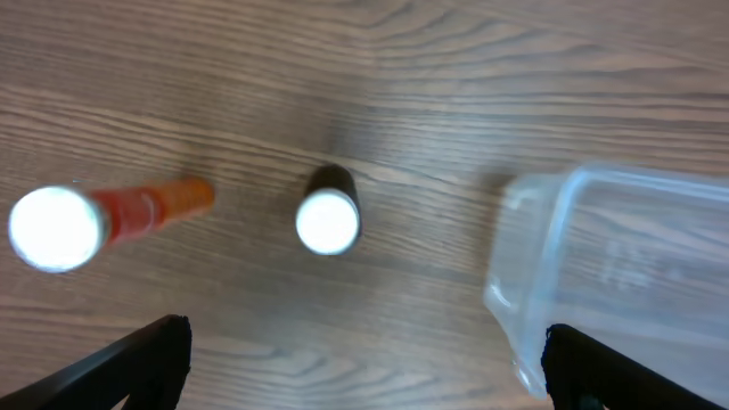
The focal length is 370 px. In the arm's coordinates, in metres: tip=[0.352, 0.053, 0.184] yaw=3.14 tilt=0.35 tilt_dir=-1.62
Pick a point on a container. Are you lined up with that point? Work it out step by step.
Container: at (608, 267)
Going straight down, the gripper lands at: (361, 222)
Error right in the picture: about 0.200 m
Error up in the picture: about -0.036 m
Picture right, in the arm's axes = (cos(yaw), sin(yaw)) = (cos(3.14), sin(3.14)) = (-1.000, 0.002)
Picture up, in the arm's axes = (-sin(yaw), cos(yaw)) = (-0.002, -1.000)
Move = error right * picture right + error up * picture up = 0.200 * (-1.000, 0.002) + (-0.036) * (-0.002, -1.000) = (-0.200, 0.036) m
Goal = tip + move = (0.352, 0.053) + (-0.200, 0.036) = (0.152, 0.089) m
Distance to move = sqrt((-0.200)^2 + 0.036^2) = 0.203 m
Lined up (within 0.02 m)? 0.203 >= 0.02, so no
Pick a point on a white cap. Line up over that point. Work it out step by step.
White cap: at (327, 215)
Going straight down, the gripper lands at: (361, 222)
Error right in the picture: about -0.016 m
Error up in the picture: about 0.021 m
Picture right, in the arm's axes = (cos(yaw), sin(yaw)) = (cos(3.14), sin(3.14)) = (-1.000, 0.002)
Picture up, in the arm's axes = (-sin(yaw), cos(yaw)) = (-0.002, -1.000)
Move = error right * picture right + error up * picture up = -0.016 * (-1.000, 0.002) + 0.021 * (-0.002, -1.000) = (0.016, -0.021) m
Goal = tip + move = (0.352, 0.053) + (0.016, -0.021) = (0.368, 0.032) m
Distance to move = sqrt(0.016^2 + (-0.021)^2) = 0.026 m
Already lined up (within 0.02 m)? 0.026 >= 0.02, so no
